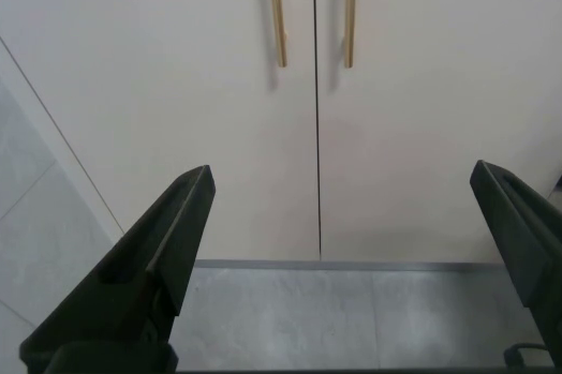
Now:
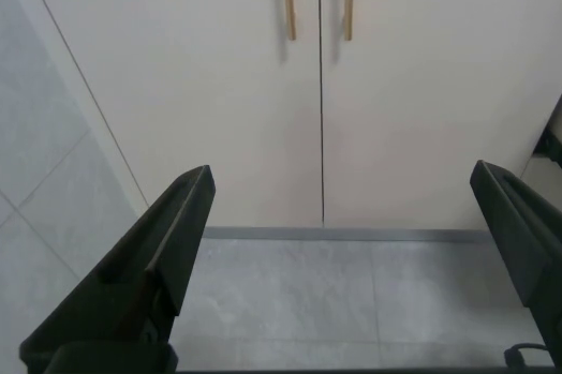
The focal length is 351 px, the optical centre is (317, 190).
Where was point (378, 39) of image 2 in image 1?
[383, 63]
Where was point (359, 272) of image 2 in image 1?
[360, 307]
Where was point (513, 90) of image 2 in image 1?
[537, 120]
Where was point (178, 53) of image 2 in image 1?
[151, 78]
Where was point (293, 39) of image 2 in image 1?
[283, 65]
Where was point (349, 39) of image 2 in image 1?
[349, 66]
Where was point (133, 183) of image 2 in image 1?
[108, 216]
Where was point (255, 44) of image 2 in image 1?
[240, 69]
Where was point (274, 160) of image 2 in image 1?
[265, 192]
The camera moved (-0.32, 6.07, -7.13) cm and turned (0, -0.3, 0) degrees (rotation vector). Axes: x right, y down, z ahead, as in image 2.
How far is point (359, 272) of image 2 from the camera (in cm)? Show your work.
In image 1: (360, 307)
Lens distortion: small
Corrected for the turn = (360, 307) rotated by (0, 0.3, 0) degrees = (362, 307)
Disparity in y = 307 - 272 = 35 px
Pixels from centre = 307 - 190 = 117 px
Depth = (focal length · move down - pixels from centre · move ahead) / disparity = (351 · 6.07 - 117 · (-7.13)) / 35 = (2130.57 - (-834.21)) / 35 = 2964.78 / 35 = 84.7 cm
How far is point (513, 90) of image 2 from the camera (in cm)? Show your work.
In image 1: (537, 120)
Lens distortion: small
Corrected for the turn = (537, 120) rotated by (0, 0.3, 0) degrees = (540, 120)
Disparity in y = 120 - 90 = 30 px
Pixels from centre = 120 - 190 = -70 px
Depth = (focal length · move down - pixels from centre · move ahead) / disparity = (351 · 6.07 - (-70) · (-7.13)) / 30 = (2130.57 - 499.1) / 30 = 1631.47 / 30 = 54.4 cm
